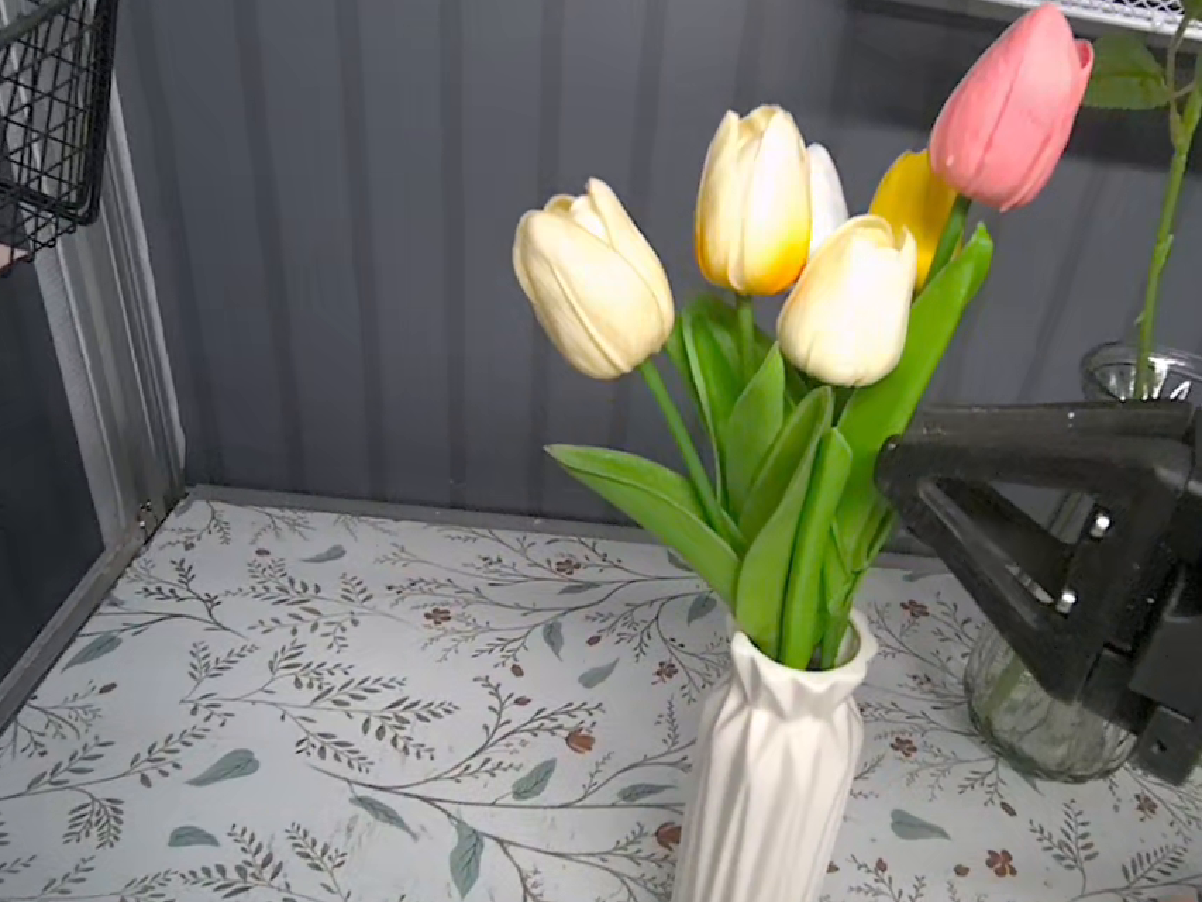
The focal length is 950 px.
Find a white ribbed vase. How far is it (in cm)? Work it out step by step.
Pixel: (767, 820)
Edges: (689, 802), (841, 826)
Span in pixels = sqrt((841 - 689)**2 + (826 - 802)**2) = 154 px
Physical span ~ 5.6 cm
Depth = focal length * physical span / span in pixels = 950 * 5.6 / 154 = 34.5 cm
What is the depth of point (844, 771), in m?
0.337
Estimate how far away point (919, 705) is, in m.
0.573
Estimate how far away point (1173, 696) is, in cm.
22.4
